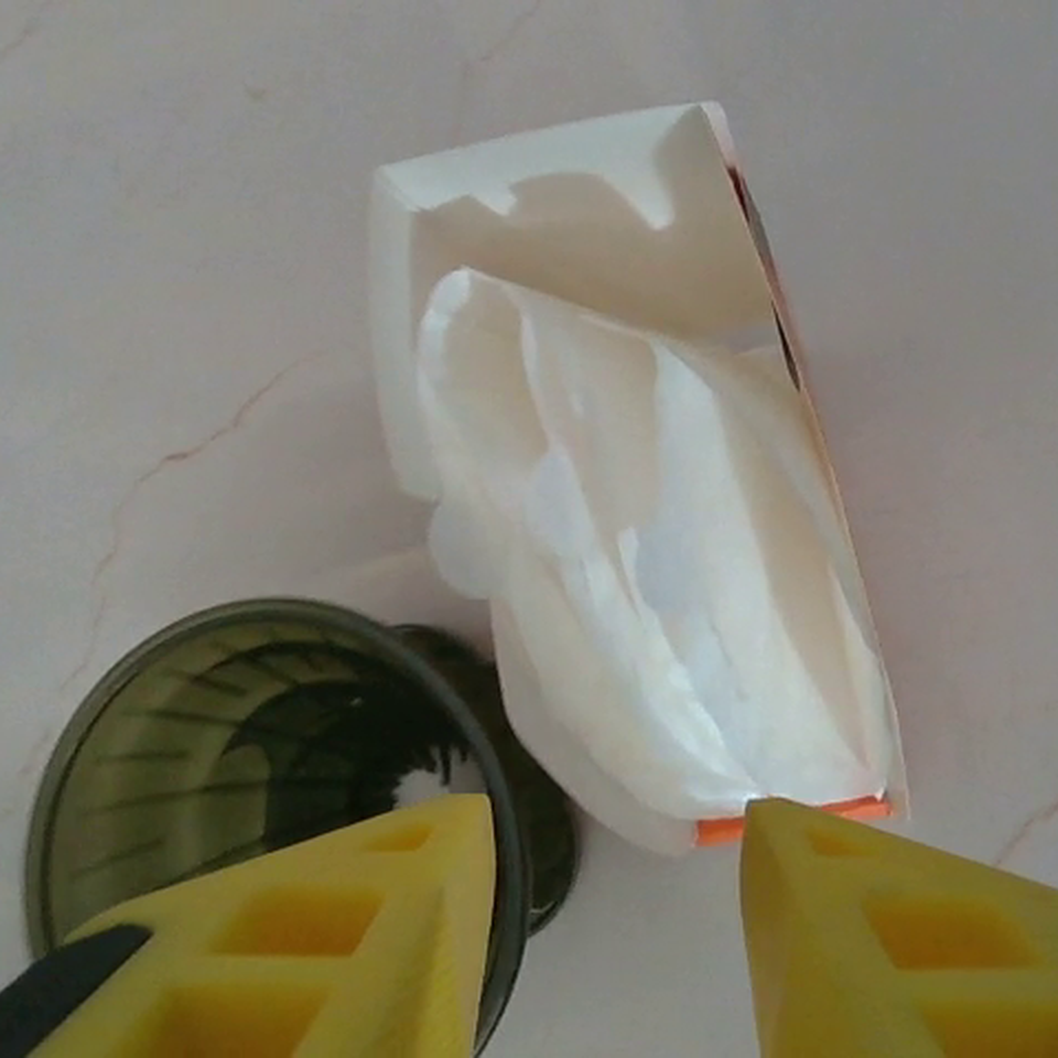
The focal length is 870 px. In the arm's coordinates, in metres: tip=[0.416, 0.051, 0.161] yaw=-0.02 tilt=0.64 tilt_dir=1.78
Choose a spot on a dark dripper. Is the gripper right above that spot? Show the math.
Dark dripper: at (236, 750)
Spot straight below the gripper: (678, 764)
Offset right in the picture ≈ -0.105 m
Offset up in the picture ≈ -0.002 m
Picture right, in the arm's axes = (cos(yaw), sin(yaw)) = (cos(-0.02), sin(-0.02)) = (1.000, -0.020)
Picture up, in the arm's axes = (-sin(yaw), cos(yaw)) = (0.020, 1.000)
Move = offset right × picture right + offset up × picture up = -0.105 × (1.000, -0.020) + (-0.002) × (0.020, 1.000) = (-0.105, 0.000) m
Target = tip + move = (0.416, 0.051) + (-0.105, 0.000) = (0.311, 0.051) m
Distance to move = √((-0.105)² + 0.000²) = 0.105 m
Lined up (within 0.02 m)? 0.105 ≥ 0.02, so no
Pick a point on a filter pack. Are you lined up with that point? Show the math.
Filter pack: at (631, 552)
Spot straight below the gripper: (678, 764)
Offset right in the picture ≈ -0.005 m
Offset up in the picture ≈ 0.037 m
Picture right, in the arm's axes = (cos(yaw), sin(yaw)) = (cos(-0.02), sin(-0.02)) = (1.000, -0.020)
Picture up, in the arm's axes = (-sin(yaw), cos(yaw)) = (0.020, 1.000)
Move = offset right × picture right + offset up × picture up = -0.005 × (1.000, -0.020) + 0.037 × (0.020, 1.000) = (-0.004, 0.037) m
Target = tip + move = (0.416, 0.051) + (-0.004, 0.037) = (0.412, 0.088) m
Distance to move = √((-0.004)² + 0.037²) = 0.037 m
Lined up (within 0.02 m)? 0.037 ≥ 0.02, so no
